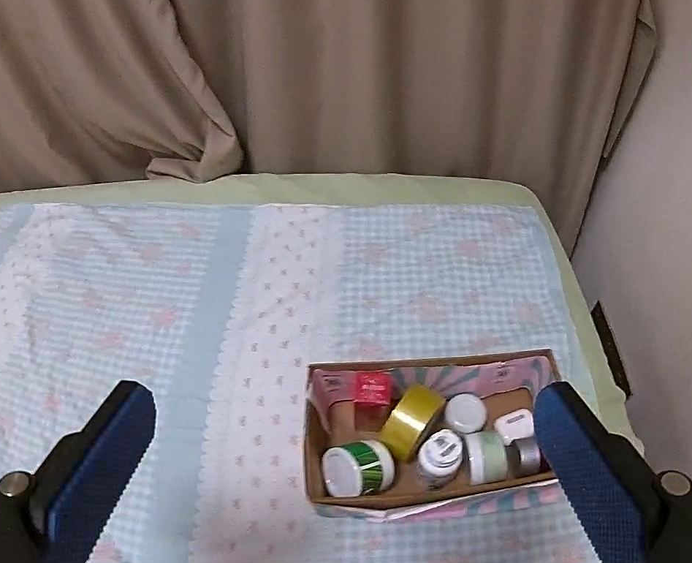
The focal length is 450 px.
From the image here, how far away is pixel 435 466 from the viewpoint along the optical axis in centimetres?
46.3

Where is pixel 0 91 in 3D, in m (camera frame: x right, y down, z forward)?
(-0.856, -0.455, 0.785)

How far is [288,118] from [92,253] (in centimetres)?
50.7

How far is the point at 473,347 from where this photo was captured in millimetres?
658

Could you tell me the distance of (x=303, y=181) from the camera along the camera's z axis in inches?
37.22

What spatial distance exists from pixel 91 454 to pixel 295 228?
77.3 cm

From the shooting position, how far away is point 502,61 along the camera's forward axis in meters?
0.82

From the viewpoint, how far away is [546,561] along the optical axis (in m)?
0.44

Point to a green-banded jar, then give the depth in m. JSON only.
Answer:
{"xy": [357, 469], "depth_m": 0.470}

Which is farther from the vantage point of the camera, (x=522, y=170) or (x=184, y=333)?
(x=522, y=170)

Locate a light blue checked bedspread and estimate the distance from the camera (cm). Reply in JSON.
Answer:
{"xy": [166, 315], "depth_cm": 71.8}

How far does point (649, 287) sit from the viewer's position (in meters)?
0.73

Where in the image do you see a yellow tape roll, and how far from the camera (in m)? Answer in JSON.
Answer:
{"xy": [412, 419], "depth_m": 0.498}

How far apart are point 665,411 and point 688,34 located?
671mm

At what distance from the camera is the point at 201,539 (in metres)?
0.48

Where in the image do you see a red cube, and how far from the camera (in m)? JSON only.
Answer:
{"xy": [374, 388], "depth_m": 0.513}

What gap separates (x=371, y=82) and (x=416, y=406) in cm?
63.9

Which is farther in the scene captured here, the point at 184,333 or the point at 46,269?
the point at 46,269

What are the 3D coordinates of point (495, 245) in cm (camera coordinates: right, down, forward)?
(27.5, -6.5, 79.0)

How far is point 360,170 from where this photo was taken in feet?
3.31

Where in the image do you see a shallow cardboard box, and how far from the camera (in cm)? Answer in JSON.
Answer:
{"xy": [341, 503], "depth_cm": 43.4}

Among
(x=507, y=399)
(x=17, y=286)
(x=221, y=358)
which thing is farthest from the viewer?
(x=17, y=286)
